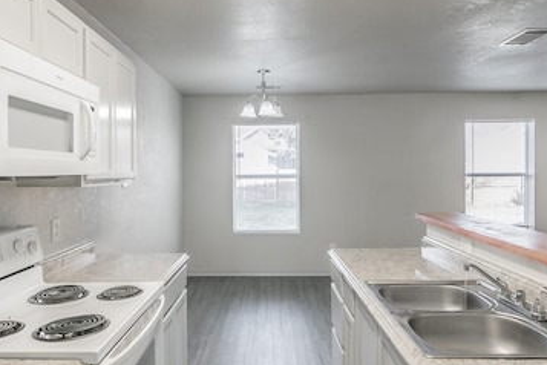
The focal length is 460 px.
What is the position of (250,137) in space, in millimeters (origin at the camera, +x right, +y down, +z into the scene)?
(-324, -618, 6204)

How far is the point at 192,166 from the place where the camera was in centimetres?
610

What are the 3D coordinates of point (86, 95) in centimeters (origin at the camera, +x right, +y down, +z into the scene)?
(-77, -36, 183)

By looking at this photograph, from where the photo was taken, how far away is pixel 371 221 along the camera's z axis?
6222 millimetres

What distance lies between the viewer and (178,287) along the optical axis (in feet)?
8.73

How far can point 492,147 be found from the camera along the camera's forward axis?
635 centimetres

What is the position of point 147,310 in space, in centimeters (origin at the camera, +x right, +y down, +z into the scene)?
(-52, 52, 186)

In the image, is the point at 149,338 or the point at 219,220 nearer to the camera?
the point at 149,338

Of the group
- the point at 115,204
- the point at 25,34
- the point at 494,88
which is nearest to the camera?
the point at 25,34

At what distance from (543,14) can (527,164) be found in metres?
3.73

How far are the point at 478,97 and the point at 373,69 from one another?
2.30 m

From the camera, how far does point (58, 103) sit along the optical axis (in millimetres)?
1606

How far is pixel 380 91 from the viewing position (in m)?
5.97

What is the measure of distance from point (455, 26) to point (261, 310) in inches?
123

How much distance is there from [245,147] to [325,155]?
1072 mm

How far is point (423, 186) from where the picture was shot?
6.24m

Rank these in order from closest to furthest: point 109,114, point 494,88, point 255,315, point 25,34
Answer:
point 25,34
point 109,114
point 255,315
point 494,88

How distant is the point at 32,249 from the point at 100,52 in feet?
3.33

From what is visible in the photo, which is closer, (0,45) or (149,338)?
(0,45)

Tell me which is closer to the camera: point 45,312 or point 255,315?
point 45,312

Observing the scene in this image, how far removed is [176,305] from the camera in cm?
258

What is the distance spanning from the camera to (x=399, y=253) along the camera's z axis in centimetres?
310

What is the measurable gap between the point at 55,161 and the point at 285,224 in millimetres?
4789
